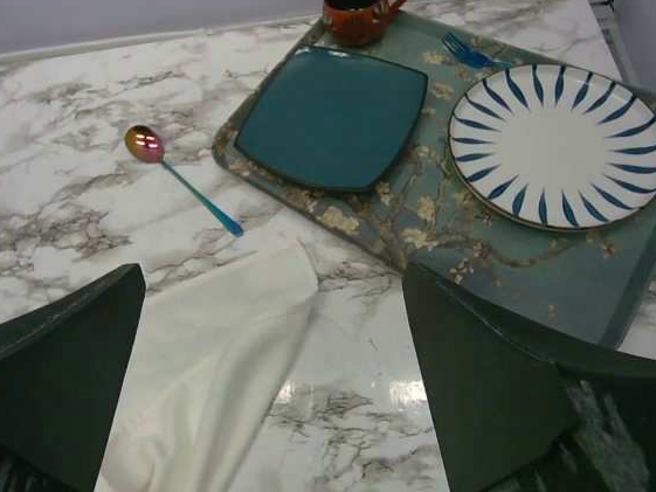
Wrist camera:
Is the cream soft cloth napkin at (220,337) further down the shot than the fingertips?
Yes.

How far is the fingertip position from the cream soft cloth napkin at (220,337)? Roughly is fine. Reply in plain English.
323 millimeters, roughly.

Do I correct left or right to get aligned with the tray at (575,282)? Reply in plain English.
I'd say right.

